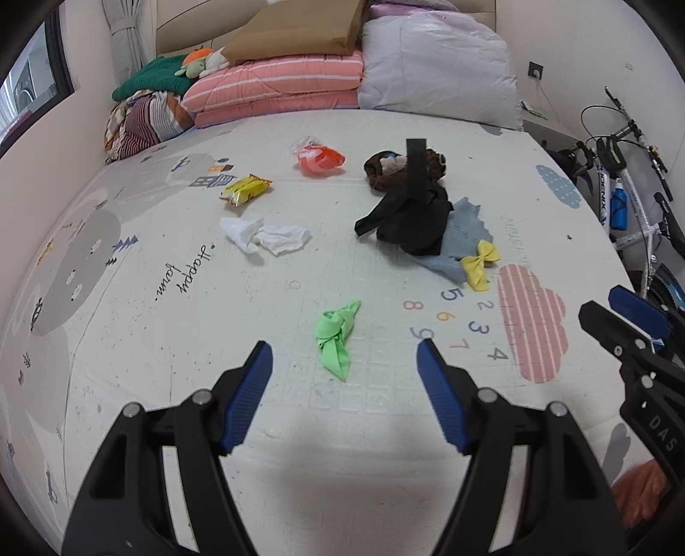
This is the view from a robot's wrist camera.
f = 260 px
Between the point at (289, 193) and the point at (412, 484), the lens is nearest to the point at (412, 484).
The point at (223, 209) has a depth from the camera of 390 mm.
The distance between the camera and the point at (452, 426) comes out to 71 mm.
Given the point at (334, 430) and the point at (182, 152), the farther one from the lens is the point at (182, 152).
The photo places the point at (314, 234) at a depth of 347 mm.
